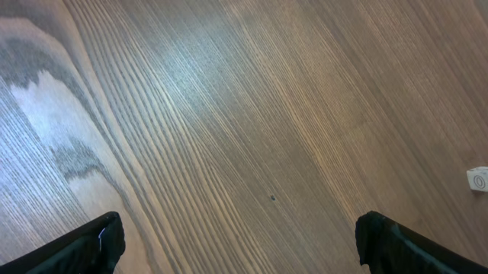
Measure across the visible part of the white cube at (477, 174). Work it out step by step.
Actual size ≈ 3.3 cm
Edge pixels: (477, 167), (477, 189)
Size in the image = 189 − 167 = 22 px
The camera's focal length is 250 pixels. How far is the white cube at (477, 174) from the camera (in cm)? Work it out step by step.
Depth = focal length × actual size / size in the image = 250 × 3.3 / 22 = 37.5 cm
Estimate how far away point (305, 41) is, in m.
0.348
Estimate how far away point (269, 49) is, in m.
0.338
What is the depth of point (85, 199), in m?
0.287
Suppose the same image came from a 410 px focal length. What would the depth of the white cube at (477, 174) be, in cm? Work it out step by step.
Depth = focal length × actual size / size in the image = 410 × 3.3 / 22 = 61.5 cm
